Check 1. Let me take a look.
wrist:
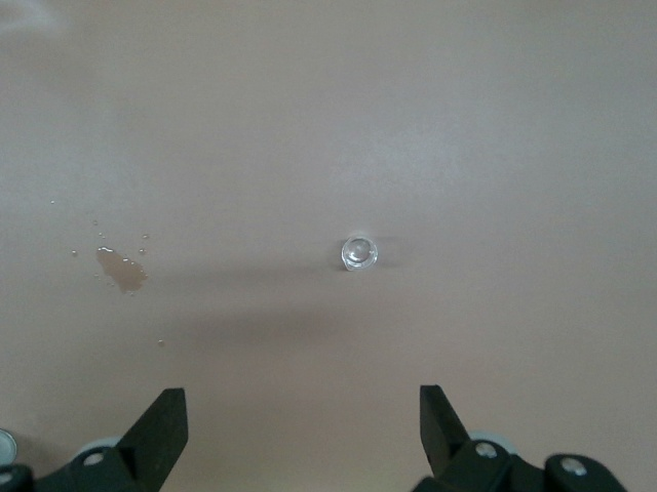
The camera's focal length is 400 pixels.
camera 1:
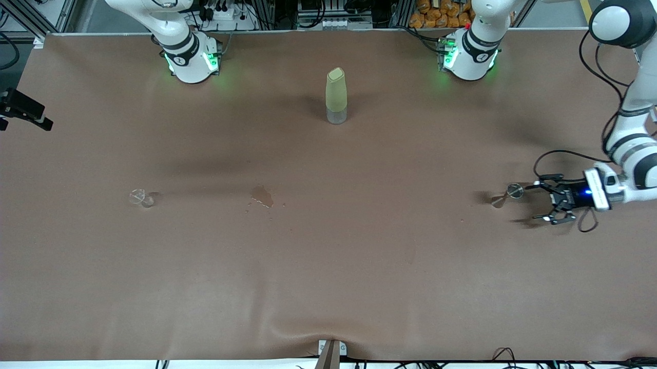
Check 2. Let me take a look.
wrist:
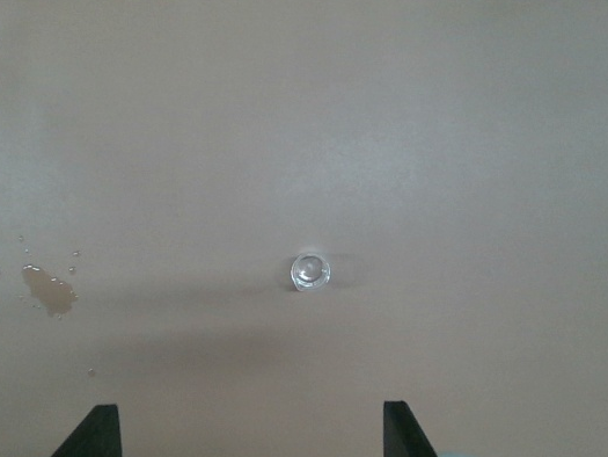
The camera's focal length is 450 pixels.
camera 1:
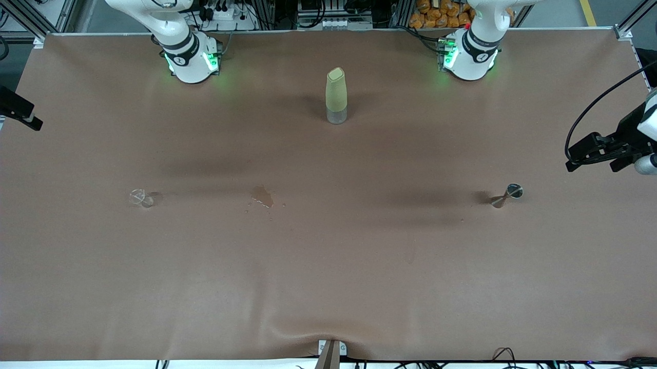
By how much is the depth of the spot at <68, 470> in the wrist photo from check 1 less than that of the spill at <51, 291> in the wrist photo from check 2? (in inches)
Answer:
21.3 inches
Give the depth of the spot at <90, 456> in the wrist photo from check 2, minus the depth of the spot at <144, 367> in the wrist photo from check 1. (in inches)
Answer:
-21.3 inches
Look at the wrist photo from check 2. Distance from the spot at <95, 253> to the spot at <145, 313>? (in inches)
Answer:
4.5 inches
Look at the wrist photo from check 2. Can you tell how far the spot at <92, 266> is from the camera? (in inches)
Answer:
25.2 inches
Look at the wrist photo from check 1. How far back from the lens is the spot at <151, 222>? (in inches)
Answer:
24.9 inches
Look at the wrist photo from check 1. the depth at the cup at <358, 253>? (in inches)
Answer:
24.6 inches
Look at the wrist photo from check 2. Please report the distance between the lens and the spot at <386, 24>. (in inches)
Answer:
25.0 inches
